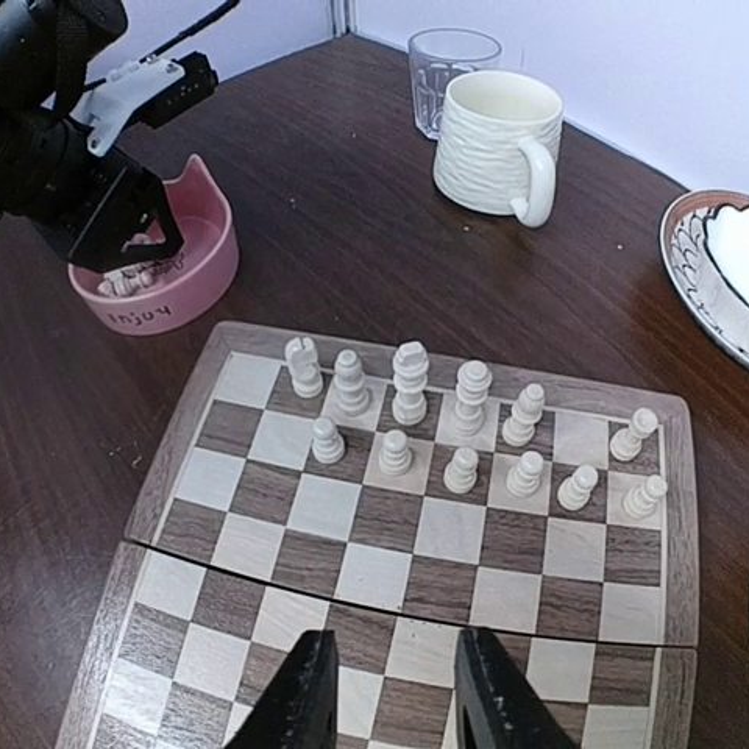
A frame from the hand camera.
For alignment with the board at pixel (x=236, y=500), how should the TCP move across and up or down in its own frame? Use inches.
left 3.0 inches; down 2.8 inches
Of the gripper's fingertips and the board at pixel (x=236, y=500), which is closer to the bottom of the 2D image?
the gripper's fingertips
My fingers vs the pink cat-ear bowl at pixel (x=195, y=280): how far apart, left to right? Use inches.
left 5.0 inches
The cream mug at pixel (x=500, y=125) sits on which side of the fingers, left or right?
right
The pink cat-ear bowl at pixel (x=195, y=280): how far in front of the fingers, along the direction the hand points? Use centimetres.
roughly 25.6 centimetres
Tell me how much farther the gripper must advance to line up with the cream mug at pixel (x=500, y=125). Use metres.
roughly 0.315 metres
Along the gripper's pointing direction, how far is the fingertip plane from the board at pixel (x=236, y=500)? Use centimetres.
roughly 14.0 centimetres
